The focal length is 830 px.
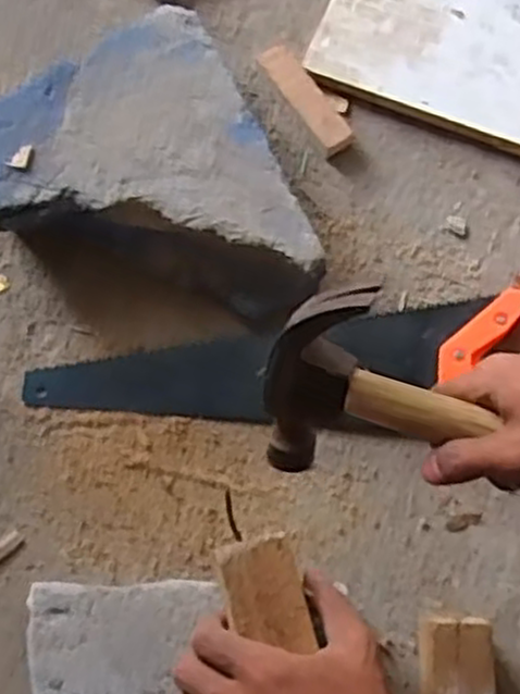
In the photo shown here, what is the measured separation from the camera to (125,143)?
1.936 feet

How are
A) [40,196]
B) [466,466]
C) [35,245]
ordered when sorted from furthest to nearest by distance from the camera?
1. [35,245]
2. [40,196]
3. [466,466]

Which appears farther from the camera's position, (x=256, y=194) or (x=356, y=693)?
(x=256, y=194)

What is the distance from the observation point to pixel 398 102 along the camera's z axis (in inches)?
26.16

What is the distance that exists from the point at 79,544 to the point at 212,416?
0.13 metres

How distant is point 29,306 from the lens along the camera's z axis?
0.64 m

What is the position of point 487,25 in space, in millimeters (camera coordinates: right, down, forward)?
(190, -267, 681)

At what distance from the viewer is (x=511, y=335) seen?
63.6 cm

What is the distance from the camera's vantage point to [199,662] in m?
0.46

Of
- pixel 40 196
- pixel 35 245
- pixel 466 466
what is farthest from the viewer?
pixel 35 245

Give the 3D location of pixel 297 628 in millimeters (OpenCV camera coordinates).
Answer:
(22, 160, 469)

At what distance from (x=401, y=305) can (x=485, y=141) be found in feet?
0.50

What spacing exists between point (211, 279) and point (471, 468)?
27.0cm

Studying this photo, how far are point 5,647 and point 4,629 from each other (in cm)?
1.2

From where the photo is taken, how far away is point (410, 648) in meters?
0.58

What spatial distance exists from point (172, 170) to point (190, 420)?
0.598ft

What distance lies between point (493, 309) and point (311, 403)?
0.742 feet

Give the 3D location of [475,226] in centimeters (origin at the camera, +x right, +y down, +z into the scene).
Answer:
(17.3, -9.6, 65.5)

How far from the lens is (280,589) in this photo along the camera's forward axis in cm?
47.4

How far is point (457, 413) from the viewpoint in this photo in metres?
0.44

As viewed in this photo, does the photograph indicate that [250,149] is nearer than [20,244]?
Yes

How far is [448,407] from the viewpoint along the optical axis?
17.40 inches
